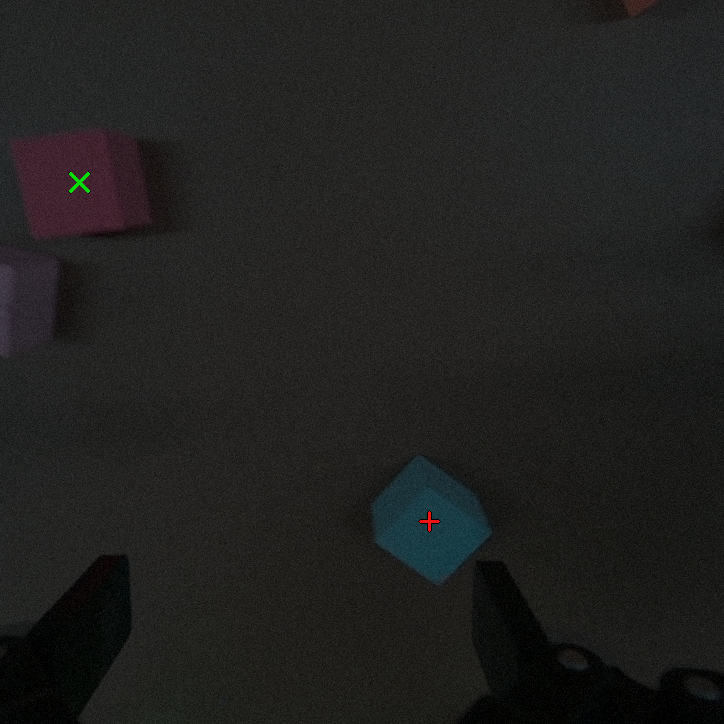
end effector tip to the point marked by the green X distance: 30.5cm
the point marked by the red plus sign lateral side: Right
